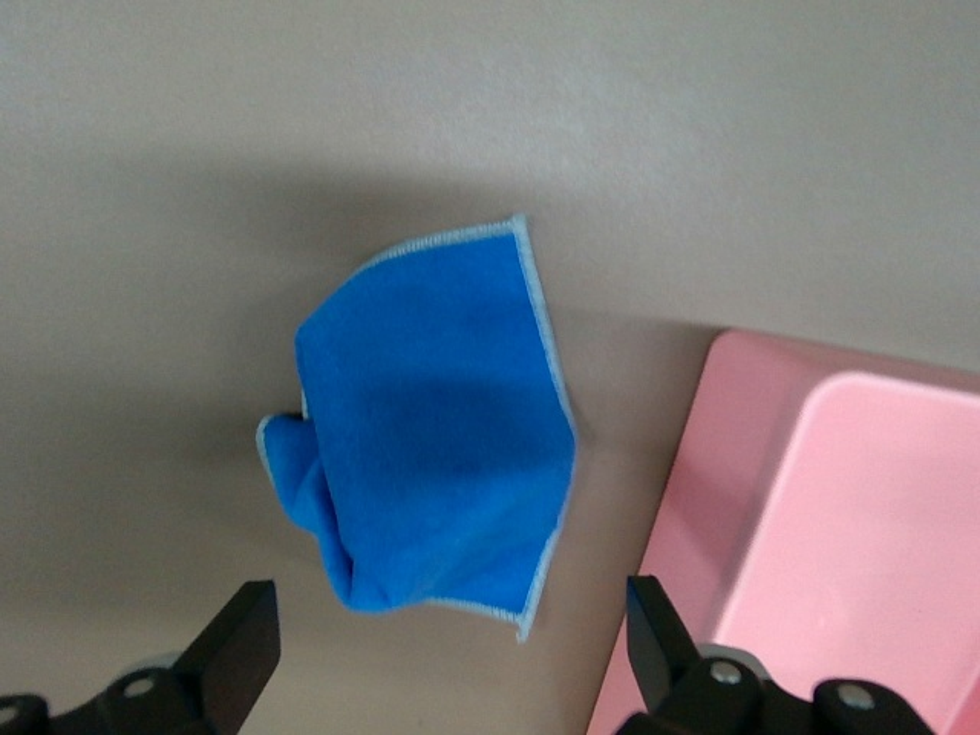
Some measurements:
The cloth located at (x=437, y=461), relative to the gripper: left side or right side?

Going by the photo, left.

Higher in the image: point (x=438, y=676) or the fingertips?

The fingertips are higher in the image.

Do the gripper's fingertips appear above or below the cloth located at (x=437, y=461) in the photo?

In the photo, the gripper's fingertips are below the cloth located at (x=437, y=461).

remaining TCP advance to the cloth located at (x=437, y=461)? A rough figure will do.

Something like 0.10m.

